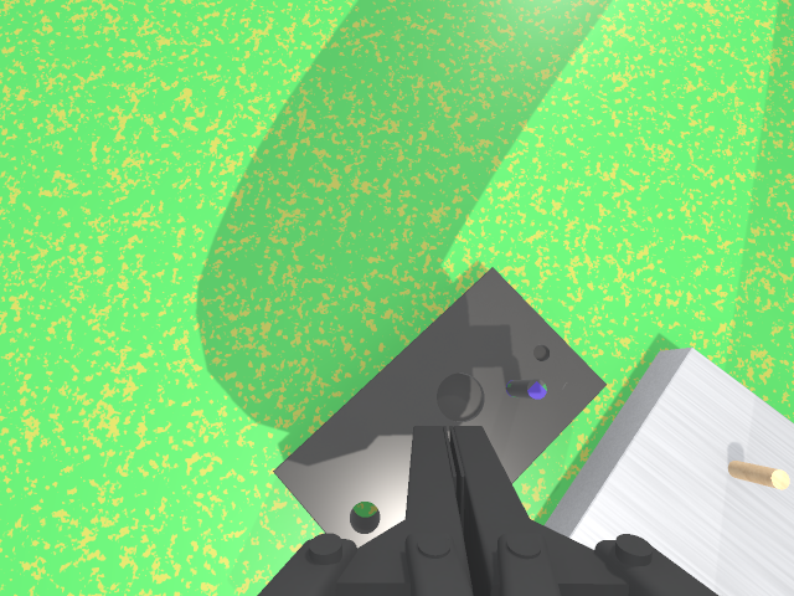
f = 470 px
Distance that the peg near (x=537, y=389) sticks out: 2.8 cm
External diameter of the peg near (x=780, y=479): 0.7 cm
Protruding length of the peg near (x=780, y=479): 2.2 cm
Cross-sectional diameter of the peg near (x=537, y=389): 0.7 cm
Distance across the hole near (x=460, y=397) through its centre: 2.0 cm
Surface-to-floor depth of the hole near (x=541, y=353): 0.4 cm
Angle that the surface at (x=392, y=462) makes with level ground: 0°
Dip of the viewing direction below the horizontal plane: 79°
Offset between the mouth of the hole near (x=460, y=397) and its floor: 0.5 cm
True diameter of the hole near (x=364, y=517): 1.2 cm
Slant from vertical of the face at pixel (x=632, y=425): 0°
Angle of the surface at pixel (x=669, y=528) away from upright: 90°
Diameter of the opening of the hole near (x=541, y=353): 0.7 cm
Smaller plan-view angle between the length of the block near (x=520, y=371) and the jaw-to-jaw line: 43°
